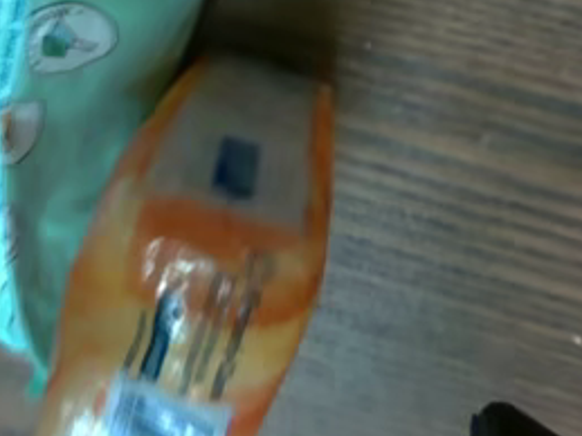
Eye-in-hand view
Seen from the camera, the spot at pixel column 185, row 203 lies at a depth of 8.5 centimetres.
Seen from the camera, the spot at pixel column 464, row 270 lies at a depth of 13.9 centimetres.
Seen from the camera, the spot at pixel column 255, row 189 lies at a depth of 8.9 centimetres.
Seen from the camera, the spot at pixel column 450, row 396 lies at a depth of 15.4 centimetres.
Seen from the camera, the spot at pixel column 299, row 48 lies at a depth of 12.1 centimetres.
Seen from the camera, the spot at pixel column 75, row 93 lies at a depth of 9.9 centimetres.
